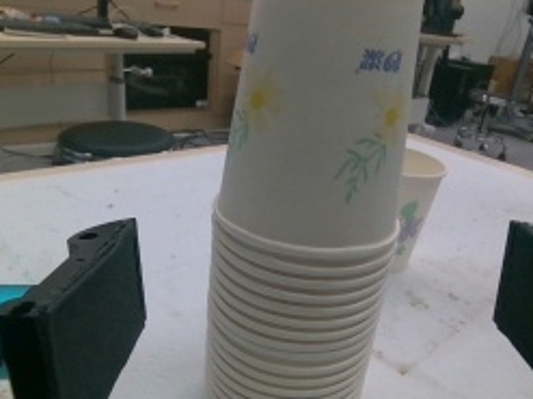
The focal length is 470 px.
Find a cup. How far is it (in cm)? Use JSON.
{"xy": [419, 182], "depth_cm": 30.7}
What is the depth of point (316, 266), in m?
0.154
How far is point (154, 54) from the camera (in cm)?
267.2
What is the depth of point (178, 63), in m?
2.770
